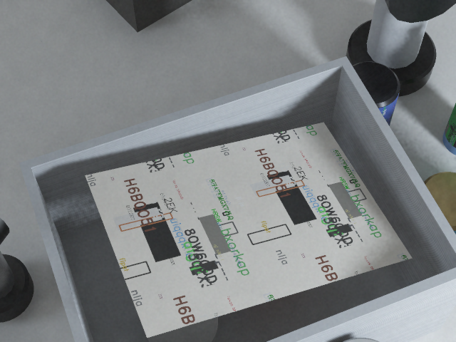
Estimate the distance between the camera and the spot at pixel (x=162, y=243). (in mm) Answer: 827
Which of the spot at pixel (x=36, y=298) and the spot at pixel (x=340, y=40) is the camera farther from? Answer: spot at pixel (x=340, y=40)
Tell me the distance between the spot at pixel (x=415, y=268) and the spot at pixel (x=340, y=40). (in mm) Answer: 400
